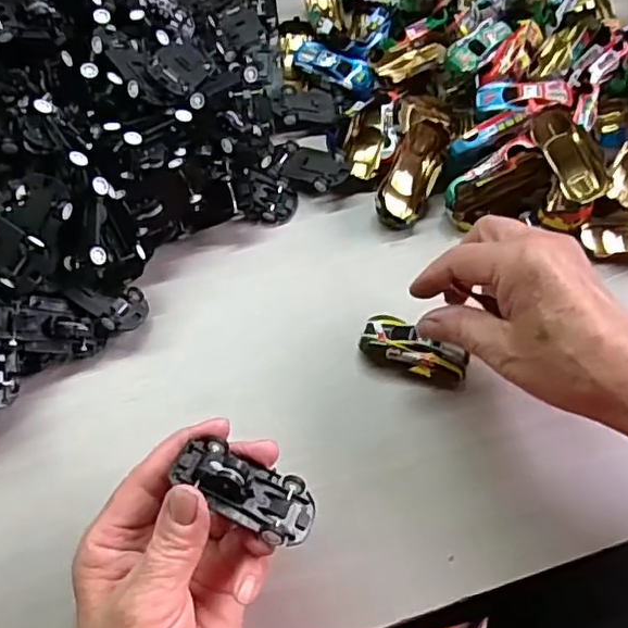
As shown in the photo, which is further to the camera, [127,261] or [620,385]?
[127,261]

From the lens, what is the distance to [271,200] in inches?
16.73

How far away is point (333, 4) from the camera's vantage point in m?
0.51

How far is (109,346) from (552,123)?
0.31 m

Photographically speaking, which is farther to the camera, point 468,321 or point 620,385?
point 468,321

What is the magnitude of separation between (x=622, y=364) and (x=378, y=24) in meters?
0.33

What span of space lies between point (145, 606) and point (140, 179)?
0.23 meters

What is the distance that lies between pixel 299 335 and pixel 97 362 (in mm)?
121

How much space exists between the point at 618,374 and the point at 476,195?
184mm

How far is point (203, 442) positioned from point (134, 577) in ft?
0.20

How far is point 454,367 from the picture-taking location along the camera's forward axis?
14.11 inches

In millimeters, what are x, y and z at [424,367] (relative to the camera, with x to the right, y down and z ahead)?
(62, 30, 362)

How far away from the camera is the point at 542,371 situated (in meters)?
0.29

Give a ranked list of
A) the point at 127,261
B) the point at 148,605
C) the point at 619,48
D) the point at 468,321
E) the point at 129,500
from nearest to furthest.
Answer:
1. the point at 148,605
2. the point at 129,500
3. the point at 468,321
4. the point at 127,261
5. the point at 619,48

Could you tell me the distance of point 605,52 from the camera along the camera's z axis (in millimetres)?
454

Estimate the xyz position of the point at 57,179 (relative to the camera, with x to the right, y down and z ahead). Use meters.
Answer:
(-0.140, -0.073, 0.346)

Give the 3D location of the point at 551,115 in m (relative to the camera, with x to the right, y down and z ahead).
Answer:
(0.151, -0.126, 0.407)

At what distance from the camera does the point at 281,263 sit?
40.9 centimetres

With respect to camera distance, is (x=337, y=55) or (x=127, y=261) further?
(x=337, y=55)

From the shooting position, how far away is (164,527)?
26.5 cm

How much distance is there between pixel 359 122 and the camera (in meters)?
0.46

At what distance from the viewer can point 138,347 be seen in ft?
1.24

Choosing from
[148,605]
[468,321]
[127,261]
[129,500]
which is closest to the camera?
[148,605]
